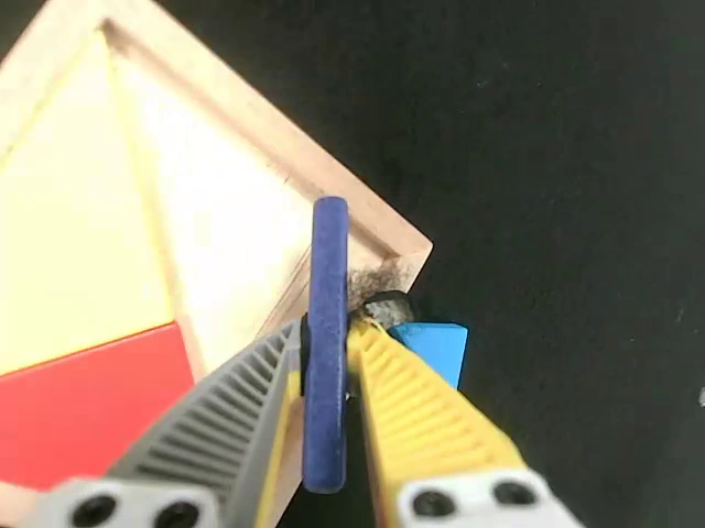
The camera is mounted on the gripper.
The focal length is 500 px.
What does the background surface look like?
A plain, dark, nearly black surface
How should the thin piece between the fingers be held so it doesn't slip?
Grip it firmly by its flat sides
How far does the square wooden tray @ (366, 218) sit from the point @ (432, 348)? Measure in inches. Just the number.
2.2
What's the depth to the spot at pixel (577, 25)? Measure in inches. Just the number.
8.1
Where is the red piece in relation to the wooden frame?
The red piece is inside the wooden frame.
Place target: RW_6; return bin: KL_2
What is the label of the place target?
RW_6
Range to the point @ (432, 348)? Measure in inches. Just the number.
7.1
